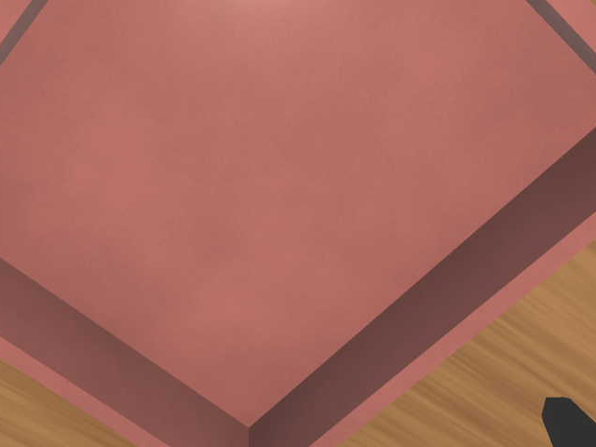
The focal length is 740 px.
The tray located at (251,197) lies ahead of the gripper tips, along the gripper axis, by 12.3 centimeters.
Compared with the jaws, the point at (126,360) is off to the left.
The point at (126,360) lies ahead of the gripper tips, along the gripper axis, by 11.0 centimeters.
The point at (571,212) sits 13.8 centimeters from the gripper's fingertips.
